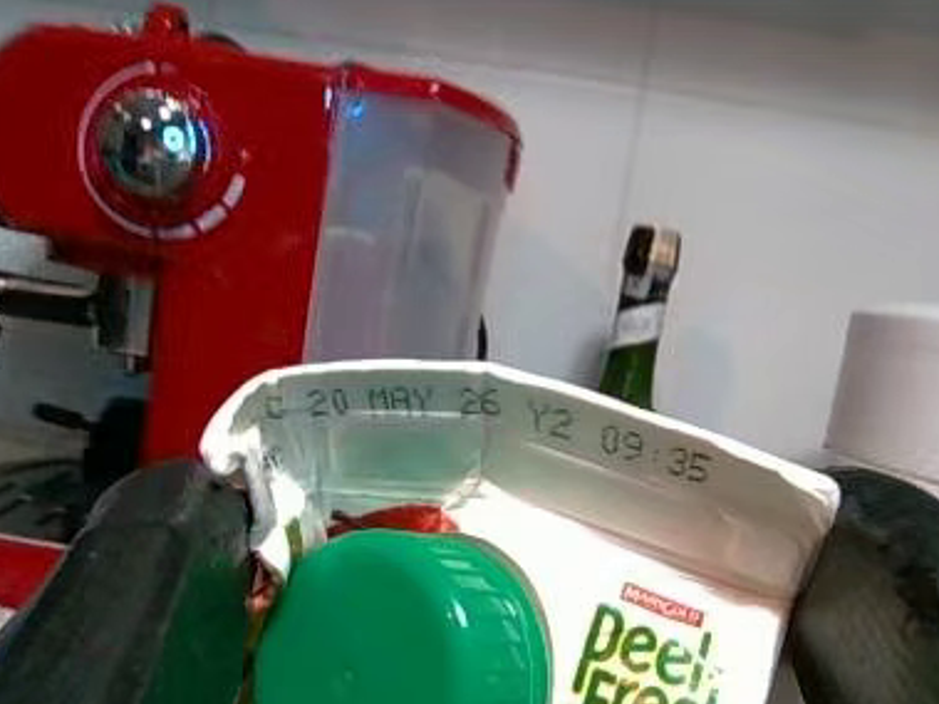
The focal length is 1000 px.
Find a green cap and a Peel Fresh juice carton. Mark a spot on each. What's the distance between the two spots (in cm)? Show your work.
Green cap: pixel (400, 677), depth ~ 8.2 cm
Peel Fresh juice carton: pixel (637, 658), depth ~ 9.2 cm
Difference across the image ~ 2.1 cm
Depth difference = 9.2 - 8.2 = 1.0 cm
Straight-line distance = sqrt(difference across the image**2 + depth difference**2) = sqrt(2.1**2 + 1.0**2) = 2.3 cm
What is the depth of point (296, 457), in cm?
10.1
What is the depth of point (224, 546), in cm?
8.4
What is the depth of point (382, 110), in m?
0.425
